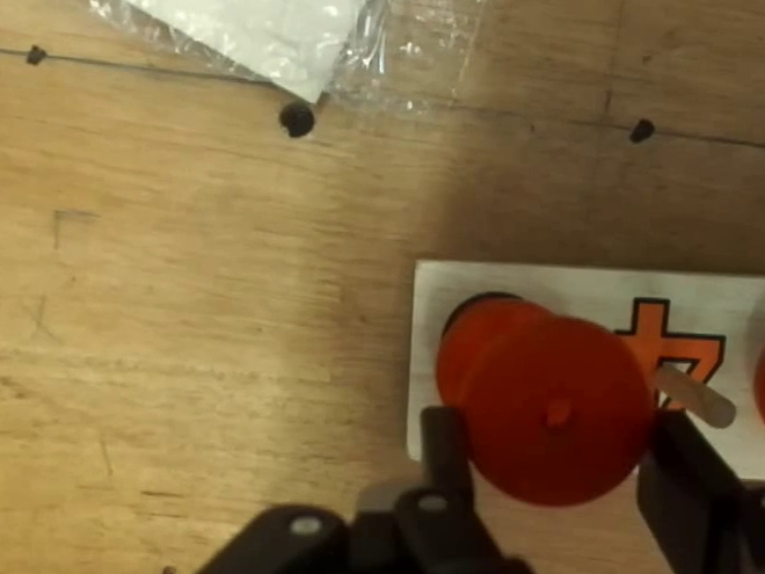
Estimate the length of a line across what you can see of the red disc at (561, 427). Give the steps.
Actual size ≈ 3.6 cm
Edges: (528, 324), (586, 501)
Size in pixels = sqrt((586 - 528)^2 + (501 - 324)^2) = 186 px
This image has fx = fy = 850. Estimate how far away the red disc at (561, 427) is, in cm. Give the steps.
Depth = focal length * actual size / size in pixels = 850 * 3.6 / 186 = 16.5 cm
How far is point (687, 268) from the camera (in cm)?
22.7
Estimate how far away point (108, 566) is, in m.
0.245
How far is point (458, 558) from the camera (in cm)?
10.9
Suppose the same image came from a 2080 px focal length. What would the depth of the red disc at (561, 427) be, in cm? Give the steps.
Depth = focal length * actual size / size in pixels = 2080 * 3.6 / 186 = 40.3 cm
